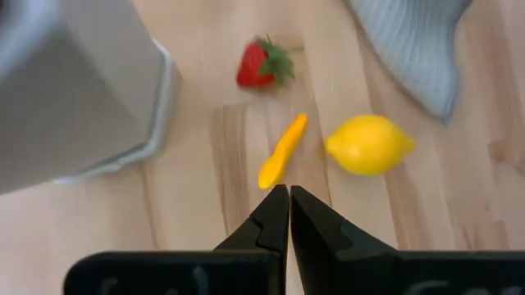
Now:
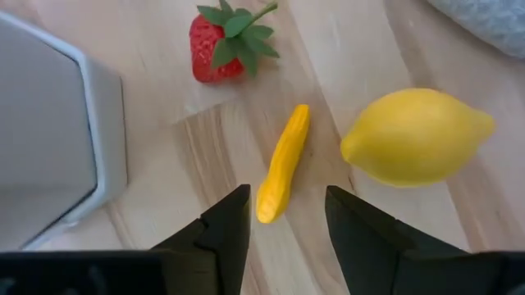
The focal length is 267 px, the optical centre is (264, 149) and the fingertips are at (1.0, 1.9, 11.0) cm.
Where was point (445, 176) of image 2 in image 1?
[384, 172]
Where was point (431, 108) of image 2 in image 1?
[383, 129]
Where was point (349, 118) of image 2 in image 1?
[331, 127]
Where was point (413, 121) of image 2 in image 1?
[372, 132]
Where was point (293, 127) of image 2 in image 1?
[295, 127]
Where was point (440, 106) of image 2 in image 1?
[389, 129]
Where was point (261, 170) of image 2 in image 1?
[265, 153]
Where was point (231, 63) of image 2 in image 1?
[268, 75]
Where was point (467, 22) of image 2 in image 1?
[408, 88]
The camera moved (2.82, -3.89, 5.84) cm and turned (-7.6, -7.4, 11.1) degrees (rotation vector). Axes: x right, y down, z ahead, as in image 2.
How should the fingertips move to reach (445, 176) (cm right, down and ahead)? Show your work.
Match in image 1: (384, 172)
Lens distortion: small
Corrected for the turn = (384, 172) rotated by (7.6, 7.4, -11.1) degrees = (427, 108)
Shift in y = 108 - 176 = -68 px
Pixels from centre = 108 - 149 = -41 px
Depth = (focal length * move down - pixels from centre * move ahead) / shift = (267 * (-3.89) - (-41) * 5.84) / (-68) = (-1038.63 - (-239.44)) / (-68) = -799.19 / (-68) = 11.8 cm
Right of the camera = (x - centre x) * depth / focal length = (445 - 264) * 11.8 / 267 = 8.0 cm
Down from the camera = (y - centre y) * depth / focal length = (176 - 149) * 11.8 / 267 = 1.2 cm
Offset = (right, down, depth) - fingertips = (8.0, 1.2, 11.8) - (1.0, 1.9, 11.0) = (7.0, -0.7, 0.8) cm
Between the fingers? no
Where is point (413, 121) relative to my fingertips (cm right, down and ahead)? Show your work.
Match in image 1: (372, 132)
Lens distortion: small
Corrected for the turn = (372, 132) rotated by (7.6, 7.4, -11.1) degrees = (408, 68)
Shift in y = 68 - 121 = -53 px
Pixels from centre = 68 - 149 = -81 px
Depth = (focal length * move down - pixels from centre * move ahead) / shift = (267 * (-3.89) - (-81) * 5.84) / (-53) = (-1038.63 - (-473.04)) / (-53) = -565.59 / (-53) = 10.7 cm
Right of the camera = (x - centre x) * depth / focal length = (413 - 264) * 10.7 / 267 = 6.0 cm
Down from the camera = (y - centre y) * depth / focal length = (121 - 149) * 10.7 / 267 = -1.1 cm
Offset = (right, down, depth) - fingertips = (6.0, -1.1, 10.7) - (1.0, 1.9, 11.0) = (5.0, -3.0, -0.3) cm
Between the fingers? no
